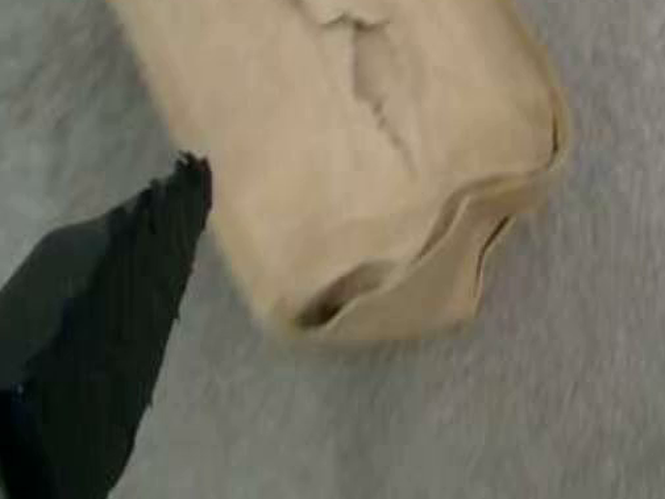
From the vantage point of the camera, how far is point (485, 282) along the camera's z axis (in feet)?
0.75

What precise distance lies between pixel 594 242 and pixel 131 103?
17.1 centimetres

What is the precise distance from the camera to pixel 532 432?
224 mm

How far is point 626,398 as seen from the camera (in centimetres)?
22.3

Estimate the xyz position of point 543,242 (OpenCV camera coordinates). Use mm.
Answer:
(78, -2, 229)

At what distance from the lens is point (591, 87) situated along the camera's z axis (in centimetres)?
23.4

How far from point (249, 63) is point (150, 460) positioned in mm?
108

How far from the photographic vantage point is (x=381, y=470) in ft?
0.74

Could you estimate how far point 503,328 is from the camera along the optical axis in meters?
0.23

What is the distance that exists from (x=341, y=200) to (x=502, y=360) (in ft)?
0.27

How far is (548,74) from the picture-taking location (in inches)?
7.10

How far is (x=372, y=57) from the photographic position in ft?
0.61

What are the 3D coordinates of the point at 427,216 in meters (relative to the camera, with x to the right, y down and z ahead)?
(0.027, -0.007, 0.179)

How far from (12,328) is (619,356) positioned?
20.0 centimetres

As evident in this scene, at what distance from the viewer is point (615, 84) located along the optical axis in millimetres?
233

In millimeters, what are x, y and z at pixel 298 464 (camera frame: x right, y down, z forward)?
(-10, 54, 227)

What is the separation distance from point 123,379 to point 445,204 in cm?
10.3

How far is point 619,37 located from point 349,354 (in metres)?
0.14
